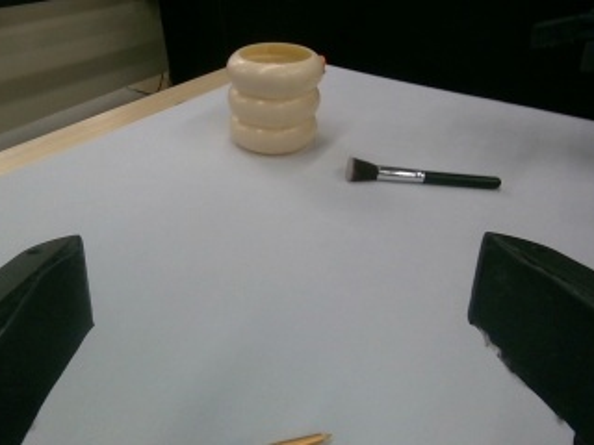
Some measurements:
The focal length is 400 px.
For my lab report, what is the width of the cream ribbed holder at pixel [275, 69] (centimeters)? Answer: Side to side, the width of the cream ribbed holder at pixel [275, 69] is about 9.6 cm.
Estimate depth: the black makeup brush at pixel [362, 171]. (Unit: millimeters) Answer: In this image, the depth of the black makeup brush at pixel [362, 171] is roughly 404 mm.
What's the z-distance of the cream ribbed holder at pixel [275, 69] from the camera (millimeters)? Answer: From the viewpoint of this photo, the cream ribbed holder at pixel [275, 69] is 394 mm away.
